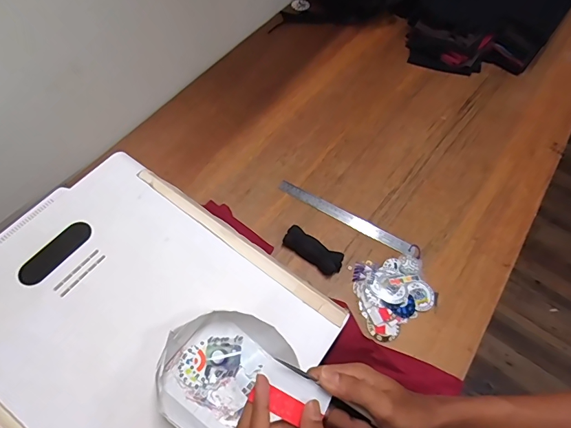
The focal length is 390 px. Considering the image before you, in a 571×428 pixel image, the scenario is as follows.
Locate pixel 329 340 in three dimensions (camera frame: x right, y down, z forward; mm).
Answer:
(64, 185, 578)

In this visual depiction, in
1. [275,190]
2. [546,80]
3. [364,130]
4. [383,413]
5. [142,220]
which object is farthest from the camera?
[546,80]

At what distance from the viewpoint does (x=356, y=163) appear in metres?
0.966

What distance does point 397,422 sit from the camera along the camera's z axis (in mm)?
344

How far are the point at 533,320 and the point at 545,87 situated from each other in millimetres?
963

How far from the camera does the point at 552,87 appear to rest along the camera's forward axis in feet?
3.663

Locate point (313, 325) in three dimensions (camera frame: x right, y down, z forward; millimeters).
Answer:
(42, 166, 587)

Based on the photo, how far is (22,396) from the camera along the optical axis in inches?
20.53

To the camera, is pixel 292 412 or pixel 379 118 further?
pixel 379 118

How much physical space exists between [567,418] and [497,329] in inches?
52.81

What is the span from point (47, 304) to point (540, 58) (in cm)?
136.5

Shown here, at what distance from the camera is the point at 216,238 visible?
639 mm

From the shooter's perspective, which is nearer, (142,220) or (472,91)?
(142,220)

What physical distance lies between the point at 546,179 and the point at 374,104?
465 millimetres

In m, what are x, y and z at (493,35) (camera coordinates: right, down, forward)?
(0.577, -0.495, 1.093)

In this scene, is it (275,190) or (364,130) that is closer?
(275,190)

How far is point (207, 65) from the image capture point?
1.060 metres

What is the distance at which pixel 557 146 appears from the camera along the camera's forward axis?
102.2cm

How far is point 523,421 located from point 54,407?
0.553m

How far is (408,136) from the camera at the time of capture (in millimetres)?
988

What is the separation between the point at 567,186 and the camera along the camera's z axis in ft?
6.469

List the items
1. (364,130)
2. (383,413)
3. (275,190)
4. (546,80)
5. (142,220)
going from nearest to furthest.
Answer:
(383,413)
(142,220)
(275,190)
(364,130)
(546,80)

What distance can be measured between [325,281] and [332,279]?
15 millimetres
